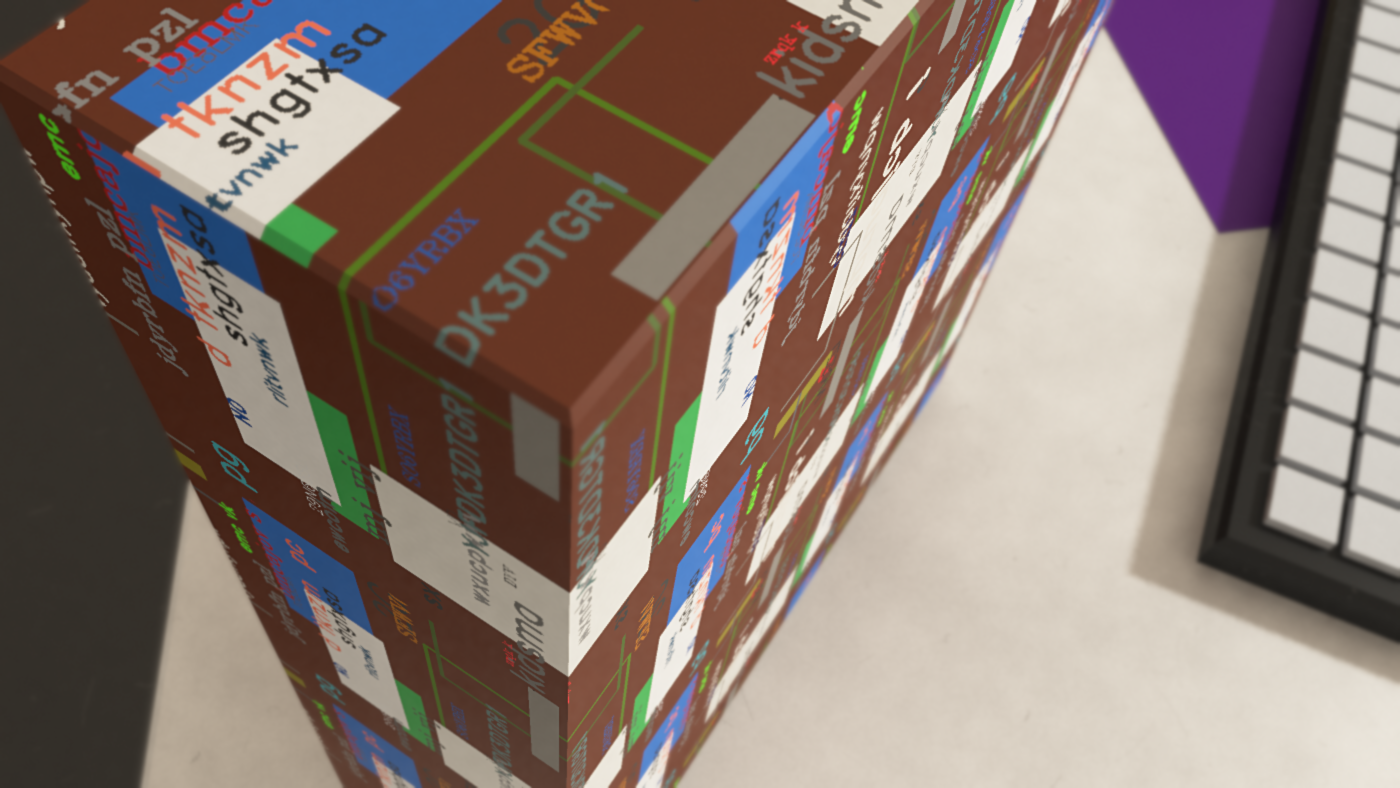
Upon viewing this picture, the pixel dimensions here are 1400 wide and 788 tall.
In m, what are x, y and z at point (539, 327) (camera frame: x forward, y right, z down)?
(0.084, -0.011, -0.004)

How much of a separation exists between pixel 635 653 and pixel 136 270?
6.7cm

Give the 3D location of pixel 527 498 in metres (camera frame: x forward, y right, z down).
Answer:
(0.093, -0.013, 0.008)

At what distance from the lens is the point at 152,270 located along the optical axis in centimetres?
10.3

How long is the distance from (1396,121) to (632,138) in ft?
1.187

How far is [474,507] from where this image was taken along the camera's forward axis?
0.100m

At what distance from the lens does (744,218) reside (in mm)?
92

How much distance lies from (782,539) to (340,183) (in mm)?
131

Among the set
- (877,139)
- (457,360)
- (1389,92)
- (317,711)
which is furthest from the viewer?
(1389,92)

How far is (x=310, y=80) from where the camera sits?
0.310 feet

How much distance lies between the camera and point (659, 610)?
14.2 centimetres

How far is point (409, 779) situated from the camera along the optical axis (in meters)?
0.201

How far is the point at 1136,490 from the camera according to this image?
32.0cm

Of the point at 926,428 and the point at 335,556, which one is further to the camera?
the point at 926,428

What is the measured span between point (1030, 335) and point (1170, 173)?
0.083m

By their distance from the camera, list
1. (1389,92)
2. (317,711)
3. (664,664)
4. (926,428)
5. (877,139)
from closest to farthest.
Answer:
(877,139) → (664,664) → (317,711) → (926,428) → (1389,92)

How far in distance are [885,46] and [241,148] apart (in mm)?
51

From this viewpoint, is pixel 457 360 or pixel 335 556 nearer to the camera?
pixel 457 360

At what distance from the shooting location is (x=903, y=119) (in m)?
0.121

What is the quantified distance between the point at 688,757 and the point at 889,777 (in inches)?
1.86

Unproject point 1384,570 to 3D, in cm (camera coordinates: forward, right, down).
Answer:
(29.7, 16.1, 4.1)

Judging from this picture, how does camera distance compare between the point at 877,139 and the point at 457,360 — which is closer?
the point at 457,360

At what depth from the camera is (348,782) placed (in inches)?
9.40
